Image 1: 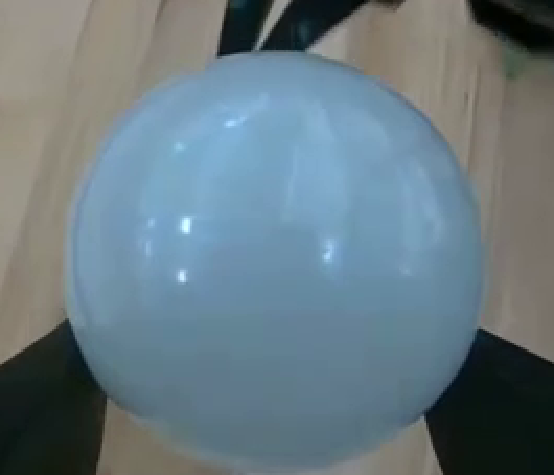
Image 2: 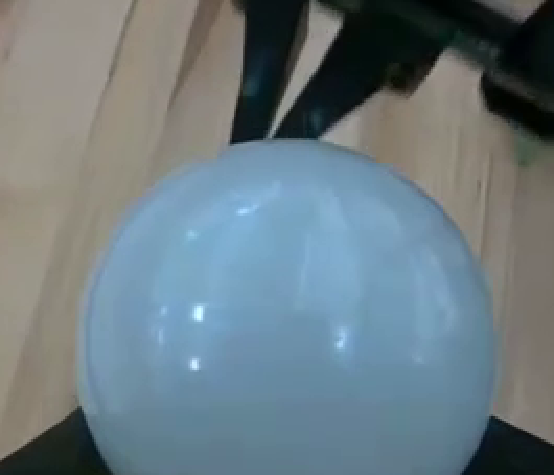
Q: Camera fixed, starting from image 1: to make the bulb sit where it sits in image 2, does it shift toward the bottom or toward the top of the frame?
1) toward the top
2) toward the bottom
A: 2)
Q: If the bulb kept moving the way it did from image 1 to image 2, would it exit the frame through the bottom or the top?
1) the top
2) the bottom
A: 2)
